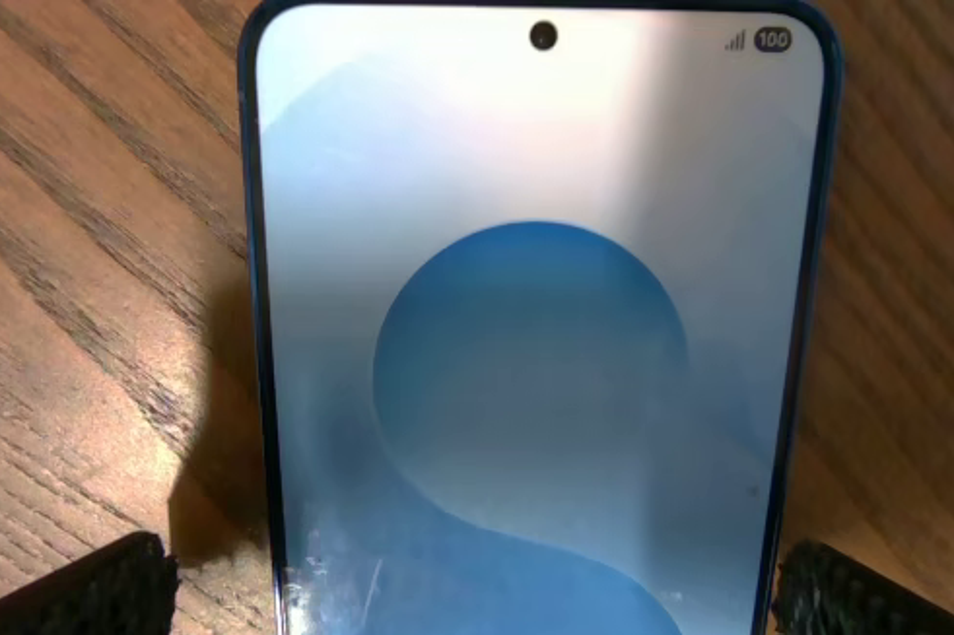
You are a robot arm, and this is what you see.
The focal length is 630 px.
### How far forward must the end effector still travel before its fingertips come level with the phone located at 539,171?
Around 0.012m

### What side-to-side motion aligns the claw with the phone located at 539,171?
0.008m right

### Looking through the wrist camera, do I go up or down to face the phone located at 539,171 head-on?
Up

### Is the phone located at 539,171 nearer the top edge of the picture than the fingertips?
Yes

